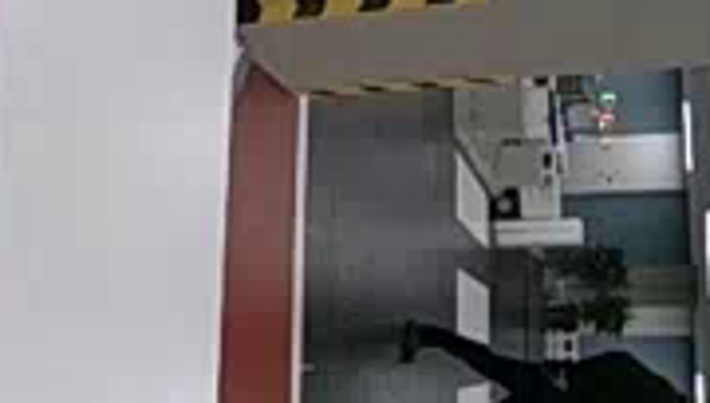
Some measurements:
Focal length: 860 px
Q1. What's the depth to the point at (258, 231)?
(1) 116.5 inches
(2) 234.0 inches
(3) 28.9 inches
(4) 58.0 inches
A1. 1

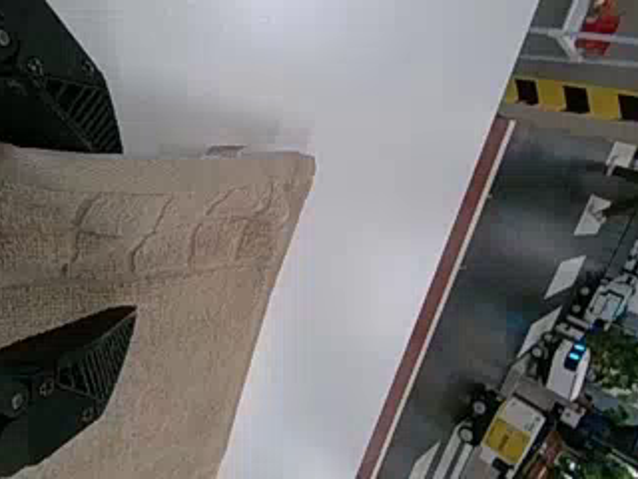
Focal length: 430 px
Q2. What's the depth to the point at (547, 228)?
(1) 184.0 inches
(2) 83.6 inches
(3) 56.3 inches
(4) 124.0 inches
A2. 1

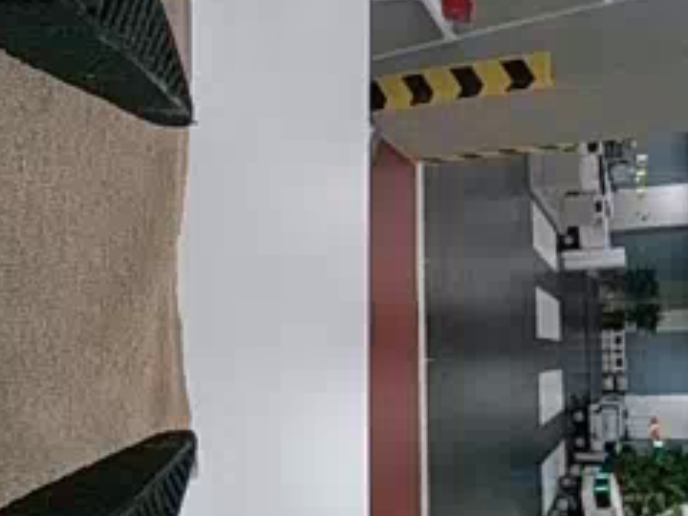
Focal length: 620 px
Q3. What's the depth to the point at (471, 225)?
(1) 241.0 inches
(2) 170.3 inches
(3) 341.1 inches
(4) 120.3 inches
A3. 2

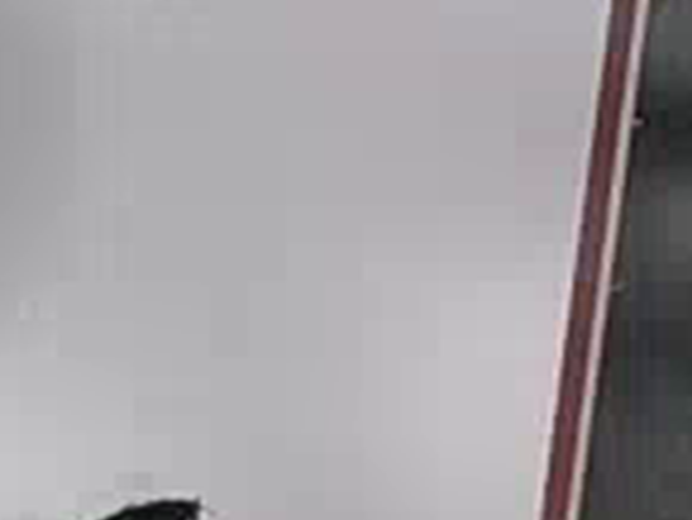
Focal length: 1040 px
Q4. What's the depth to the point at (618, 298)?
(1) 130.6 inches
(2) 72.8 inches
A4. 1

